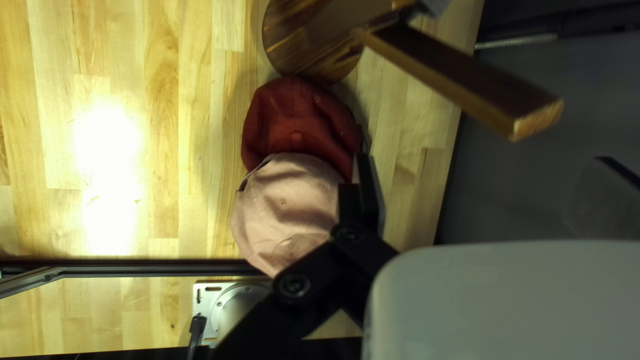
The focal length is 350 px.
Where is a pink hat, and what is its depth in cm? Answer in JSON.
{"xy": [285, 208], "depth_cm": 44.8}
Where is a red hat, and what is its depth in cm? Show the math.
Location: (298, 121)
Opposite edges: (245, 121), (358, 133)
Size in pixels = √((358 − 245)² + (133 − 121)²) = 114 px
Actual size ≈ 16.3 cm
Distance = focal length × actual size ÷ size in pixels = 350 × 16.3 ÷ 114 = 50.0 cm
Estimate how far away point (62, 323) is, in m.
0.597
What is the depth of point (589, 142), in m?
0.419
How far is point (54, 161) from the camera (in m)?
0.526
